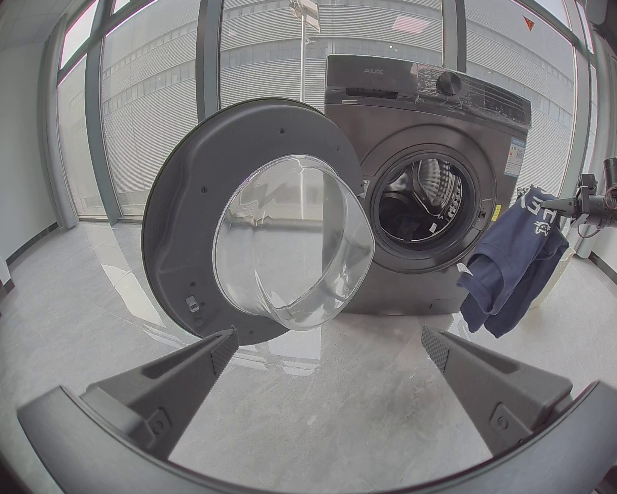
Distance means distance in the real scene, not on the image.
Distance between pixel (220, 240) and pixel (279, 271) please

0.126 meters

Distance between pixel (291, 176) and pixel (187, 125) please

1.346 meters

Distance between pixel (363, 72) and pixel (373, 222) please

0.385 meters

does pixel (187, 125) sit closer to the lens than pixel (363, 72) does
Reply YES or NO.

NO

